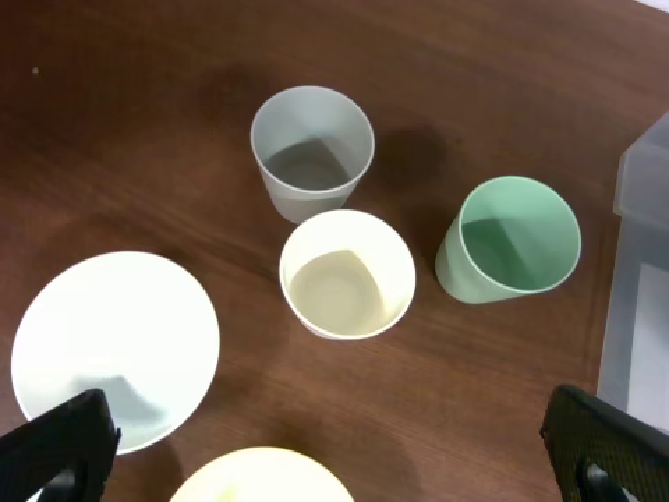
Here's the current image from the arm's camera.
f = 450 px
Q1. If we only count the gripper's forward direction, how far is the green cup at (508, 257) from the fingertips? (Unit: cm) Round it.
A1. The green cup at (508, 257) is 24 cm ahead.

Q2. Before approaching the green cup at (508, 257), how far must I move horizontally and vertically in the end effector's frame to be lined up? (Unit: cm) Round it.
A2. To center the green cup at (508, 257) on the tool axis, the gripper moves 13 cm right and 8 cm down.

